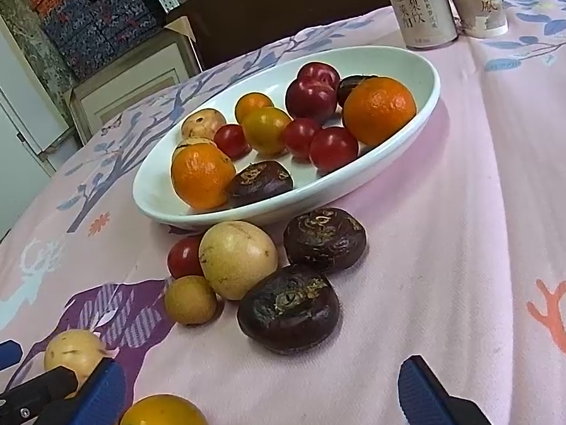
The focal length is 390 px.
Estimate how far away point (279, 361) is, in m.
0.175
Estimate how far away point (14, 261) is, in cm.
41.9
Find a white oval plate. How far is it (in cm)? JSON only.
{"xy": [412, 117], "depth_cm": 20.6}
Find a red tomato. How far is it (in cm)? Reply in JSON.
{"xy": [185, 257], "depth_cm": 22.1}
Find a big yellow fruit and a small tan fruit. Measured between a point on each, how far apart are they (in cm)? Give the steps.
Big yellow fruit: at (73, 352), depth ≈ 20.0 cm
Small tan fruit: at (191, 300), depth ≈ 20.3 cm
Offset across the image ≈ 7.8 cm
Depth offset = 20.3 - 20.0 = 0.3 cm
Distance = √(offset across the image² + depth offset²) = √(7.8² + 0.3²) = 7.8 cm
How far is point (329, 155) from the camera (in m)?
0.232
